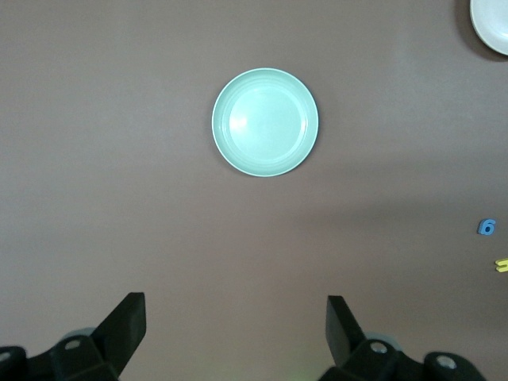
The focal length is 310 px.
Q: For this image, determine the depth of the blue plate @ (265,110). Give it in cm. A rough figure will do. Don't use digits.
A: fifty-nine centimetres
Q: In this image, is the blue plate @ (265,110) narrower than 9.1 centimetres? Yes or no?
A: no
